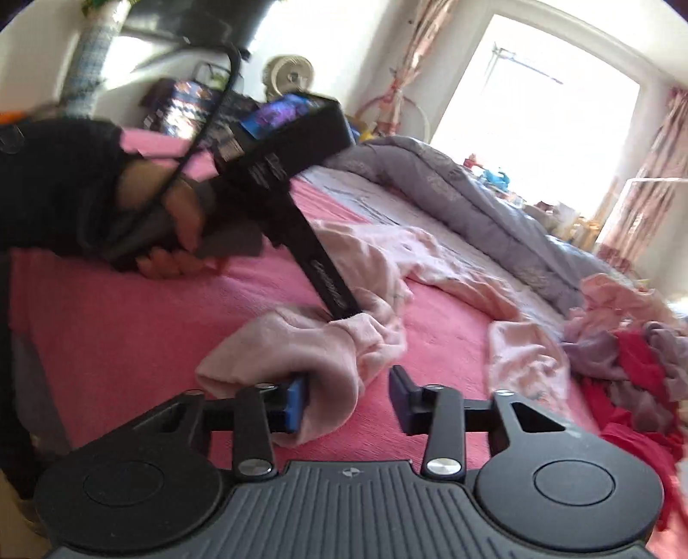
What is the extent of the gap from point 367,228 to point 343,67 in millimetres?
2379

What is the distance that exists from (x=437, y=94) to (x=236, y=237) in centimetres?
279.5

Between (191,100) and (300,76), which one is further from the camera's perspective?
(300,76)

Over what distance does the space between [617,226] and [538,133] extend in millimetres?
1281

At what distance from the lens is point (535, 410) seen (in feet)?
0.24

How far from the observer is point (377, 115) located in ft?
8.27

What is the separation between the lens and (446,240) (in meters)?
0.89

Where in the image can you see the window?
(537,86)

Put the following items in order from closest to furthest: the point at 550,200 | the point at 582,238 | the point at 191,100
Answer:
the point at 191,100 → the point at 582,238 → the point at 550,200

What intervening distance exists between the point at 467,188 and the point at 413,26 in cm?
235.2

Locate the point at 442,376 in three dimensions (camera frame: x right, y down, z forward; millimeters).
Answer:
(75, 68, 255)

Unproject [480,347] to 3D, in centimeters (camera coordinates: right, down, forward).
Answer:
(15.0, 6.2, 35.0)

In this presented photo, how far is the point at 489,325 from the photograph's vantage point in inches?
17.10

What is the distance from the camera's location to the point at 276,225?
0.610ft

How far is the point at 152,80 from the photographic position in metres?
1.10

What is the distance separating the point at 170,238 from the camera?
18.6 cm

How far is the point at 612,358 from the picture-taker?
379 millimetres

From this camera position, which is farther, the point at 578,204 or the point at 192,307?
the point at 578,204

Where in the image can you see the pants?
[300,352]
